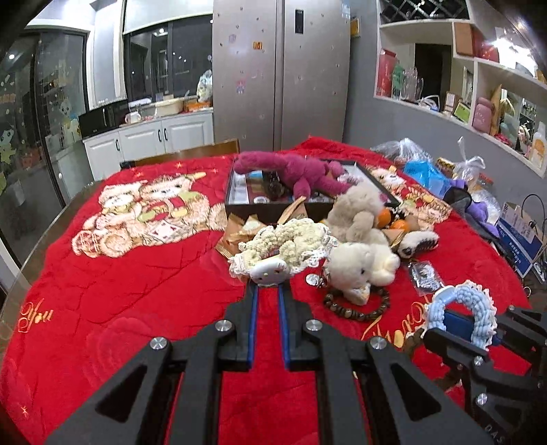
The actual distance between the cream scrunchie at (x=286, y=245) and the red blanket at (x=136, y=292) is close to 21.4 centimeters.
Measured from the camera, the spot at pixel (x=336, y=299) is 22.2 centimeters away.
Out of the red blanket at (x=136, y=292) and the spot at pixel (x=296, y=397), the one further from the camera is the red blanket at (x=136, y=292).
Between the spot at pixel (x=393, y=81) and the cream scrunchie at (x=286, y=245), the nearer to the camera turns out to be the cream scrunchie at (x=286, y=245).
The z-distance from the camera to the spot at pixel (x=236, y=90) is 108.3 centimeters.
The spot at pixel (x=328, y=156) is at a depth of 60.5 centimeters.
